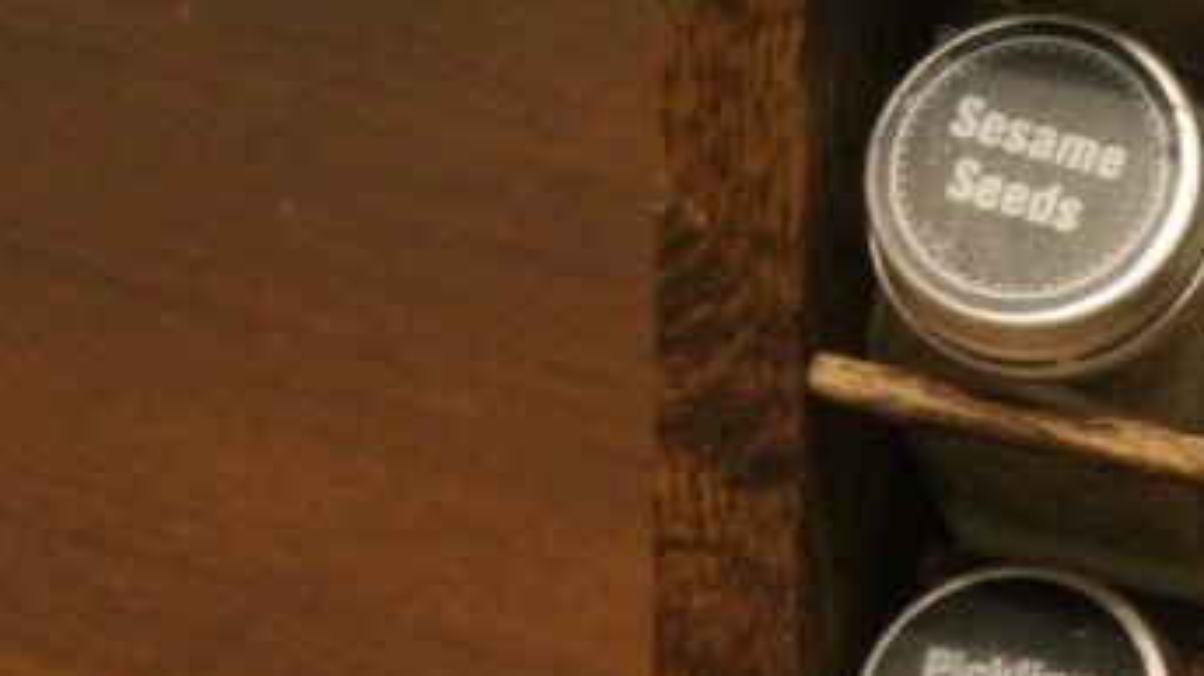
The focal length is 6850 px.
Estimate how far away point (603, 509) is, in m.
1.09
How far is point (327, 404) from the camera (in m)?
1.12
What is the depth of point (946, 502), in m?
0.89
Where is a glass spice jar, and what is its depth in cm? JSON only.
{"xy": [1062, 288], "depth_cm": 82.5}
